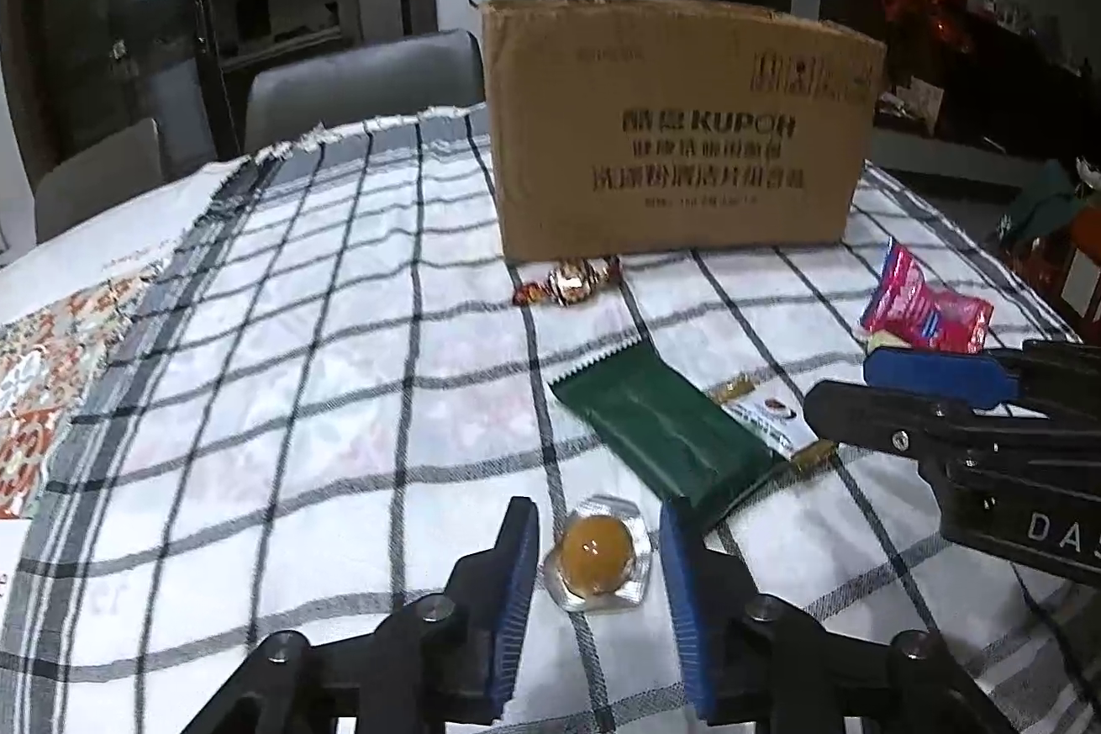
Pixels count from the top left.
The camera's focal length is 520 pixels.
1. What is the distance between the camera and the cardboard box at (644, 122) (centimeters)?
Approximately 24.6 cm
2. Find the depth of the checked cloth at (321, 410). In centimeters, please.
Approximately 21.8 cm
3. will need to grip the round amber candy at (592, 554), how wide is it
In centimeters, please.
Approximately 2.3 cm
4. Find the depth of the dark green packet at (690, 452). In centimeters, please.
Approximately 19.0 cm
